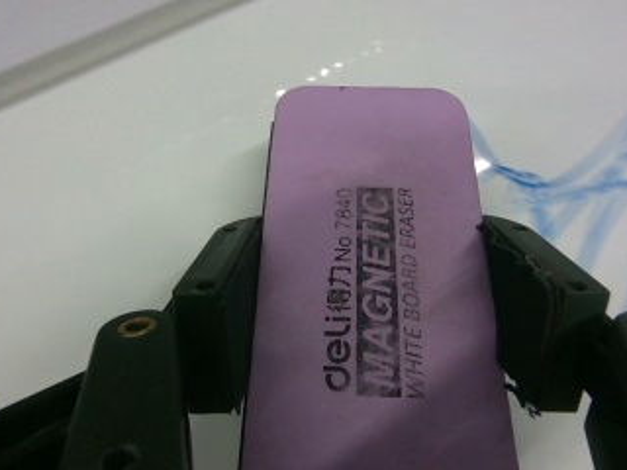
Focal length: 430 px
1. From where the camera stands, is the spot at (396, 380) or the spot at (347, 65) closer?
Looks like the spot at (396, 380).
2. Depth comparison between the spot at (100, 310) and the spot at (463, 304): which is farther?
The spot at (100, 310) is further away.
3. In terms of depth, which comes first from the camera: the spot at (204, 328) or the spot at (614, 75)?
That would be the spot at (204, 328).
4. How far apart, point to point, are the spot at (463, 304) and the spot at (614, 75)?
Approximately 12.4 cm.
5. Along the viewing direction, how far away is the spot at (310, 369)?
7.7 cm from the camera.
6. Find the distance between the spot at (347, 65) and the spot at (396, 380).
Around 12.0 cm, point to point.
